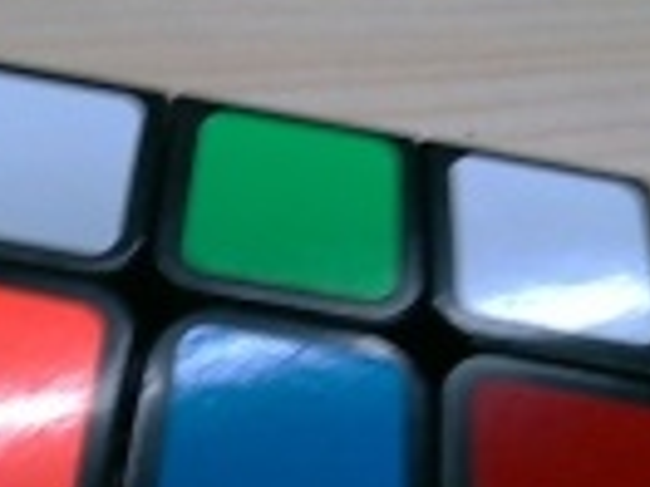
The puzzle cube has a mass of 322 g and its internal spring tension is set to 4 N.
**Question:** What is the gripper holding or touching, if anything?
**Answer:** No gripper fingers are in view, so nothing can be seen being held or touched.

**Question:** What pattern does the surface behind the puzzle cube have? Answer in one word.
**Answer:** Woodgrain

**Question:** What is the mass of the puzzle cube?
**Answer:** 322 g

**Question:** Is the spot at pixel <125, 445> less than 4 centimeters away from where the picture was taken? True or false?
**Answer:** False

**Question:** Can you tell if the spot at pixel <445, 130> is more than 10 centimeters away from the camera? True or false?
**Answer:** True

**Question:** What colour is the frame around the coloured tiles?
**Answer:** Black

**Question:** Depth to the spot at pixel <32, 405>, please.
**Answer:** I'd say 6.5 centimeters.

**Question:** What's the depth of the cube @ <273, 479> in this frame?
**Answer:** About 6.6 centimeters from the camera.

